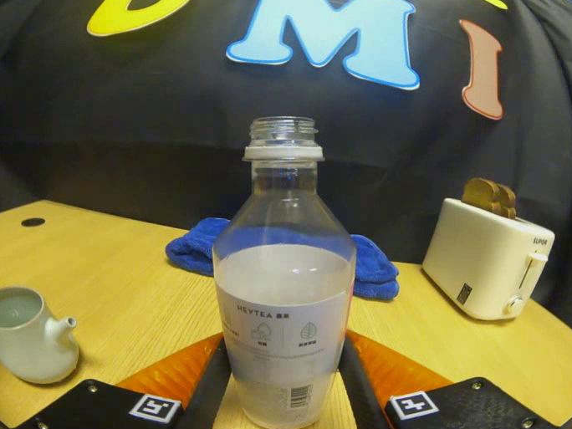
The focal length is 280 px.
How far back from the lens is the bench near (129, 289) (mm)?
From the viewpoint of this photo, the bench near (129, 289) is 257 mm away.
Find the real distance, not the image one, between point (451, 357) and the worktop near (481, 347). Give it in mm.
Between point (451, 357) and the worktop near (481, 347), the distance is 58 mm.
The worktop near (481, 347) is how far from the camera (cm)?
Seen from the camera, the worktop near (481, 347) lies at a depth of 21.5 cm.
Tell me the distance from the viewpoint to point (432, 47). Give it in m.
In camera coordinates, point (432, 47) has a depth of 0.380 m.
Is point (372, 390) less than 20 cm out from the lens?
Yes.
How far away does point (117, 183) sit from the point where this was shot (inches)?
Looking through the camera, point (117, 183) is about 17.6 in away.
